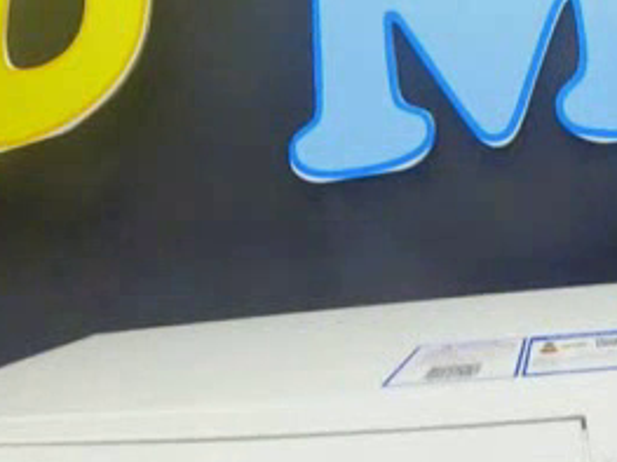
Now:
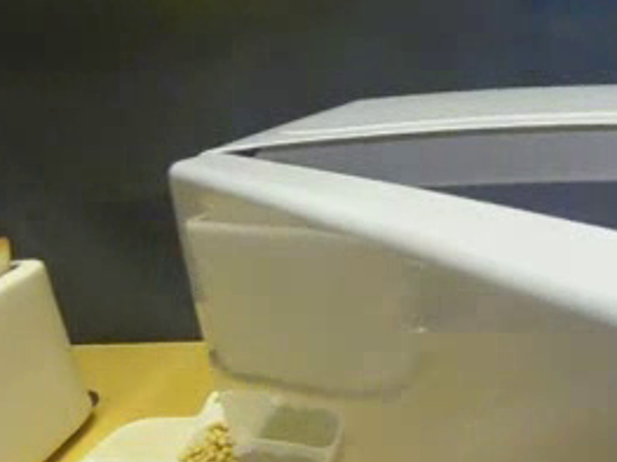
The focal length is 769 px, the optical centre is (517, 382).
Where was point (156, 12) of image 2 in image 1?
out of view
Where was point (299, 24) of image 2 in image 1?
[72, 224]
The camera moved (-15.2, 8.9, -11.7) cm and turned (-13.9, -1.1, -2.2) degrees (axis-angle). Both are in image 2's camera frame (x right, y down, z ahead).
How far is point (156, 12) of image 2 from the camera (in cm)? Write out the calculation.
Same point in image 1: out of view, so can't triangulate
Depth by eye ≈ 62.2 cm
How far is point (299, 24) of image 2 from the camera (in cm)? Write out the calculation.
Same point in image 1: (72, 224)
Lens distortion: too large to triangulate
Depth by eye ≈ 63.0 cm
